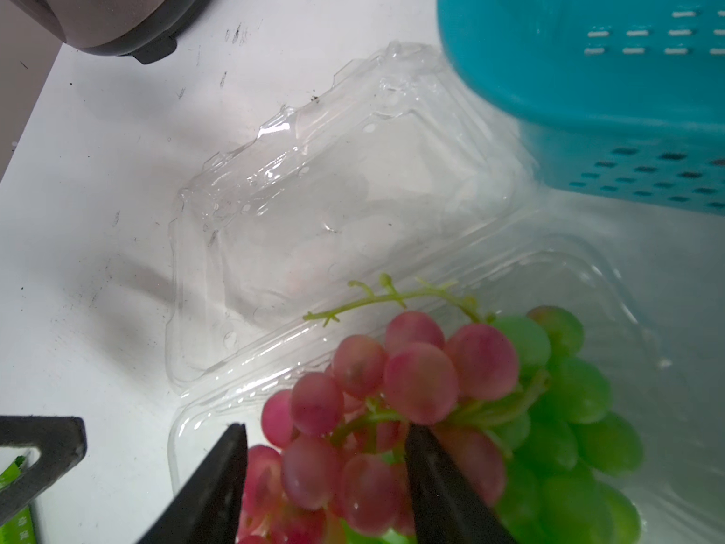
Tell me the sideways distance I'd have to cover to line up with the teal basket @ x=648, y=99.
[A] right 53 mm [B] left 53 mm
[A]
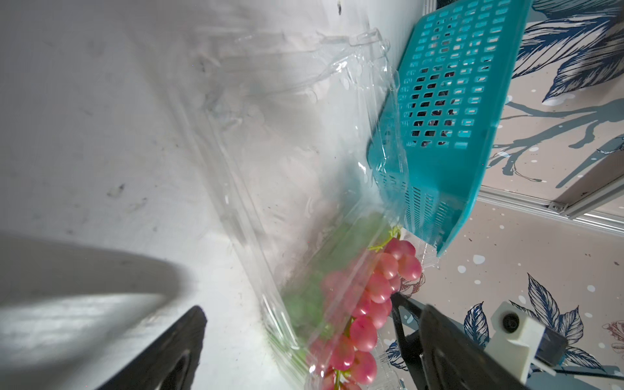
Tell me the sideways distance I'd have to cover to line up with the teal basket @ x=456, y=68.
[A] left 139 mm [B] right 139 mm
[B]
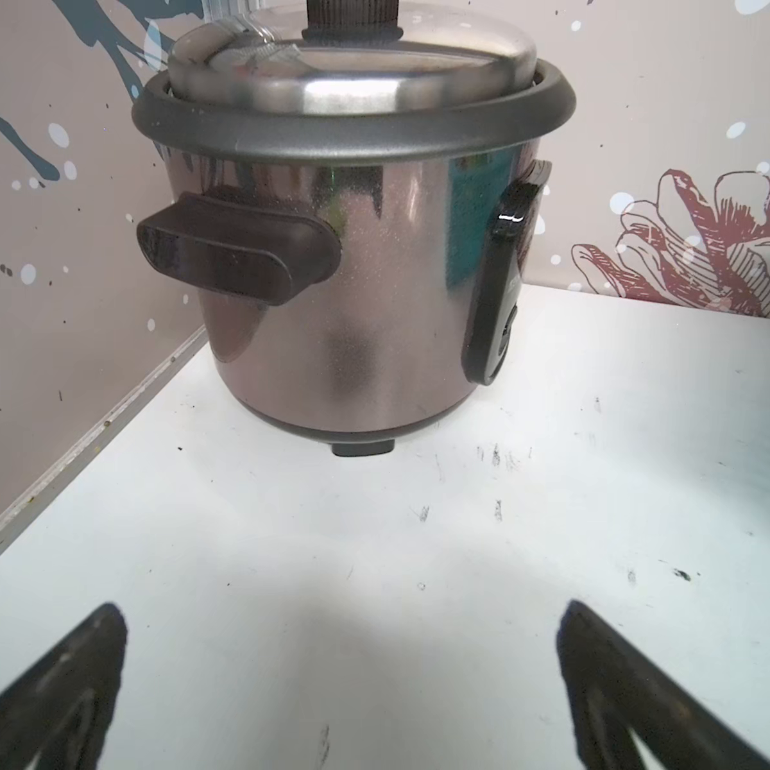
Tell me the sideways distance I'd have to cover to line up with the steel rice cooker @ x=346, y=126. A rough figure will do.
right 3 mm
